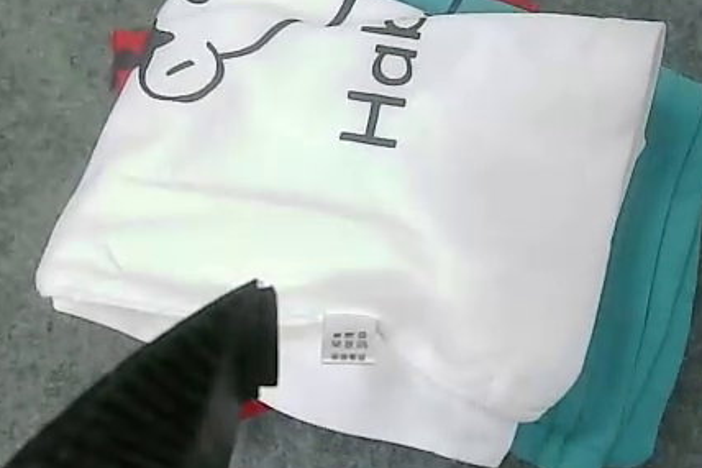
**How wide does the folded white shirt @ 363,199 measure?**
15.7 cm

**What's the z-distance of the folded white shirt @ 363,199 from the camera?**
21.5 cm

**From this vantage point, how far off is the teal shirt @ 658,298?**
23.3 cm

